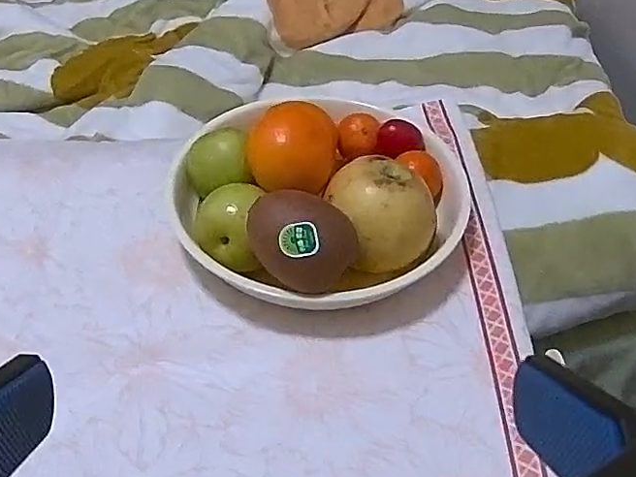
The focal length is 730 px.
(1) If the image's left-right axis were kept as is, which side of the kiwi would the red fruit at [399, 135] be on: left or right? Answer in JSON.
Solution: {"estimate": "right"}
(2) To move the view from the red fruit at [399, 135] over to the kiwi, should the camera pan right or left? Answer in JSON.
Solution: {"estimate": "left"}
